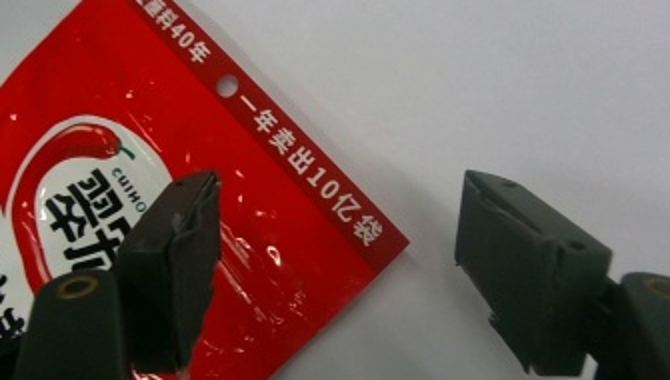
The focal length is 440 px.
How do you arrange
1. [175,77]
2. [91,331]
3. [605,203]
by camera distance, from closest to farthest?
[91,331] < [605,203] < [175,77]

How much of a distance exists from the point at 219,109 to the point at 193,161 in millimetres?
20

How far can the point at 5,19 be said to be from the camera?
18.1cm

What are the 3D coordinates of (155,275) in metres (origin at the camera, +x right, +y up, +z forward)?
(-0.028, -0.013, 0.066)

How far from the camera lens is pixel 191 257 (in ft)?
0.250

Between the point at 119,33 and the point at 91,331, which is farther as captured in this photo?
the point at 119,33

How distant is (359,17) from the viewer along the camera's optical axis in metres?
0.151

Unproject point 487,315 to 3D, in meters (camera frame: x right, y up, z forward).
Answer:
(0.043, -0.035, 0.127)

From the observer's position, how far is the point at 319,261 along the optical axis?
130 millimetres

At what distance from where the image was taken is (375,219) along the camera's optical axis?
0.423 ft

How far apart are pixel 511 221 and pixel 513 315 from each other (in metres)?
0.017

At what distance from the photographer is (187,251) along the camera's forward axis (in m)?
0.074

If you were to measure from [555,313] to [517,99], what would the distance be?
8.2 cm

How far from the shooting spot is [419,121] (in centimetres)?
14.1

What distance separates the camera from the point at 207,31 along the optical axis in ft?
0.529

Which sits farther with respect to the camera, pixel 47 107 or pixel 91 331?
pixel 47 107

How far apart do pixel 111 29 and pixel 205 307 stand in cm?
13.1

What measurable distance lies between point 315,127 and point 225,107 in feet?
0.103

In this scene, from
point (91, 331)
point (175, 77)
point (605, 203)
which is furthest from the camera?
point (175, 77)

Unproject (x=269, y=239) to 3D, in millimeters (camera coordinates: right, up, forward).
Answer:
(-21, -15, 133)

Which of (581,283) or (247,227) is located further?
(247,227)

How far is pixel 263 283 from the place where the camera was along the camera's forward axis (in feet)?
0.430

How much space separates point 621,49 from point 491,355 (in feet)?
0.321
